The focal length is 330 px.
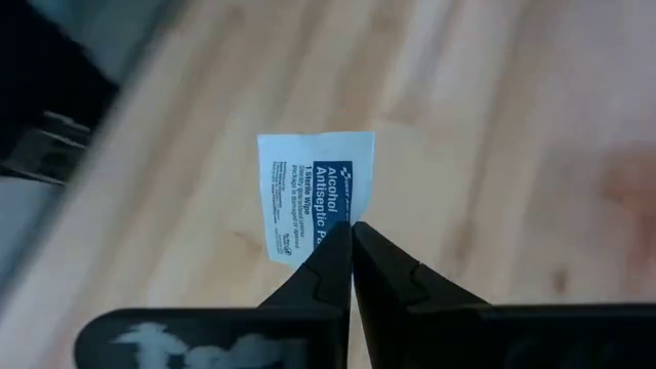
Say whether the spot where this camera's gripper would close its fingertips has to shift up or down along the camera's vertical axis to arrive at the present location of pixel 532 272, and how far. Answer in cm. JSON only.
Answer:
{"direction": "down", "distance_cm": 4.4}

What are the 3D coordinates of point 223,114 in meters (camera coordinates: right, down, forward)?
(-0.104, -0.071, 0.336)

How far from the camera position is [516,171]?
0.261m

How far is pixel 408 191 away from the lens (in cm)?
27.3

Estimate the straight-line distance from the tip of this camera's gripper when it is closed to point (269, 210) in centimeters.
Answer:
3.3

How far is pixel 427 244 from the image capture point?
0.843ft

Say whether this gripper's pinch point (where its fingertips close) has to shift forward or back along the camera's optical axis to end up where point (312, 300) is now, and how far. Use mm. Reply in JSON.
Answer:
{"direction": "back", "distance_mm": 50}

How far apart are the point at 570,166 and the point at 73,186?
463 millimetres

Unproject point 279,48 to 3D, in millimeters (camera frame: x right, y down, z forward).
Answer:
(-50, -143, 349)

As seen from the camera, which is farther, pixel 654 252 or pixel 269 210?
pixel 654 252

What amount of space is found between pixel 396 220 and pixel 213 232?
16.0cm

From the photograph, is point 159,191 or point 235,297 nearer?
point 235,297

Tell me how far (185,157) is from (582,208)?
34.3 centimetres

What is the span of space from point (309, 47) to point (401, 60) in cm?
9.6

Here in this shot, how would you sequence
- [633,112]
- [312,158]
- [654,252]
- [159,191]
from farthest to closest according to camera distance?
[159,191]
[633,112]
[654,252]
[312,158]

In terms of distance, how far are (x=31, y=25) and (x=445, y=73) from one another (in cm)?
42.0

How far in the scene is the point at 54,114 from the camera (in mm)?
329

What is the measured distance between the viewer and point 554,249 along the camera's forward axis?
0.239 m

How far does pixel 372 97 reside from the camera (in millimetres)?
307

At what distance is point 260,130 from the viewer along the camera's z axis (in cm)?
32.1

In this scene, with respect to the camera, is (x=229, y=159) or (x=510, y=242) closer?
(x=510, y=242)

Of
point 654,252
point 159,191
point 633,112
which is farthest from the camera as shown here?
point 159,191

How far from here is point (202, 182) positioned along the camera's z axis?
0.315 m

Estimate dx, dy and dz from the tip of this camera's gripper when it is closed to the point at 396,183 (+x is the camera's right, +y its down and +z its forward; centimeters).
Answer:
(4.7, -1.9, 16.8)

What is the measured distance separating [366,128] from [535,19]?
18.3 centimetres

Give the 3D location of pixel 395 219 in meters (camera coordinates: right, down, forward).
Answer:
(0.055, 0.028, 0.268)

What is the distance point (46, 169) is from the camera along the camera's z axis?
317 mm
